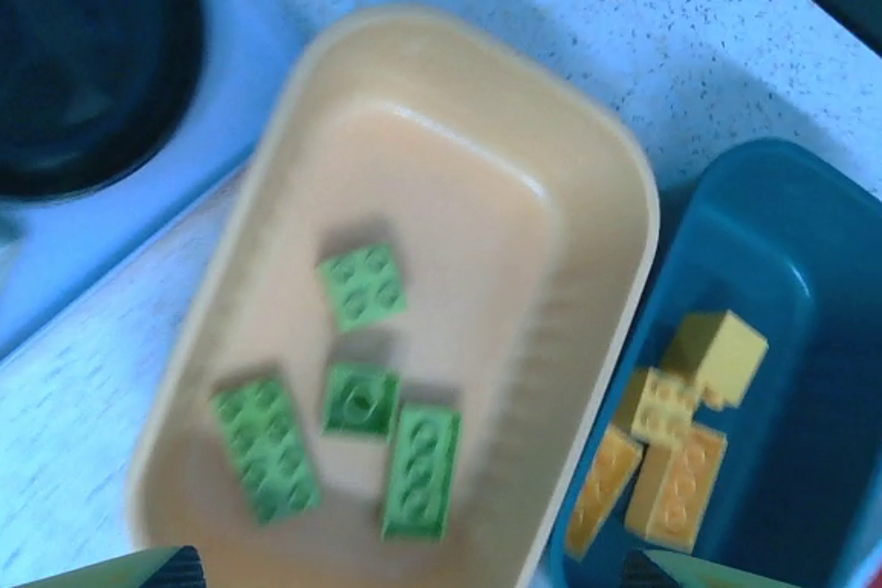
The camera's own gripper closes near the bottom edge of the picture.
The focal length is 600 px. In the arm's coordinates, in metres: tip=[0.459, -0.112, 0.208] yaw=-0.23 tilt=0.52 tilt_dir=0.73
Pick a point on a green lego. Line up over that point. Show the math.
Green lego: pixel (257, 422)
Spot straight below the gripper: (286, 418)
Offset right in the picture ≈ -0.013 m
Offset up in the picture ≈ -0.001 m
Picture right, in the arm's axes = (cos(yaw), sin(yaw)) = (cos(-0.23), sin(-0.23)) = (0.974, -0.228)
Picture up, in the arm's axes = (-sin(yaw), cos(yaw)) = (0.228, 0.974)
Move = offset right * picture right + offset up * picture up = -0.013 * (0.974, -0.228) + (-0.001) * (0.228, 0.974) = (-0.013, 0.002) m
New position = tip + move = (0.459, -0.112) + (-0.013, 0.002) = (0.446, -0.110) m
Length of the move = sqrt((-0.013)^2 + 0.002^2) = 0.013 m
Already lined up (within 0.02 m)? 0.013 < 0.02, so yes
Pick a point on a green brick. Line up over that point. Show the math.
Green brick: pixel (427, 429)
Spot straight below the gripper: (286, 418)
Offset right in the picture ≈ 0.066 m
Offset up in the picture ≈ -0.009 m
Picture right, in the arm's axes = (cos(yaw), sin(yaw)) = (cos(-0.23), sin(-0.23)) = (0.974, -0.228)
Picture up, in the arm's axes = (-sin(yaw), cos(yaw)) = (0.228, 0.974)
Move = offset right * picture right + offset up * picture up = 0.066 * (0.974, -0.228) + (-0.009) * (0.228, 0.974) = (0.062, -0.024) m
New position = tip + move = (0.459, -0.112) + (0.062, -0.024) = (0.521, -0.136) m
Length of the move = sqrt(0.062^2 + (-0.024)^2) = 0.066 m
Already lined up (within 0.02 m)? 0.066 >= 0.02, so no
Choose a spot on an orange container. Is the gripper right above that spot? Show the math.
Orange container: pixel (418, 136)
Spot straight below the gripper: (286, 418)
Offset right in the picture ≈ 0.065 m
Offset up in the picture ≈ 0.131 m
Picture right, in the arm's axes = (cos(yaw), sin(yaw)) = (cos(-0.23), sin(-0.23)) = (0.974, -0.228)
Picture up, in the arm's axes = (-sin(yaw), cos(yaw)) = (0.228, 0.974)
Move = offset right * picture right + offset up * picture up = 0.065 * (0.974, -0.228) + 0.131 * (0.228, 0.974) = (0.093, 0.113) m
New position = tip + move = (0.459, -0.112) + (0.093, 0.113) = (0.552, 0.001) m
Length of the move = sqrt(0.093^2 + 0.113^2) = 0.146 m
Lined up (within 0.02 m)? 0.146 >= 0.02, so no
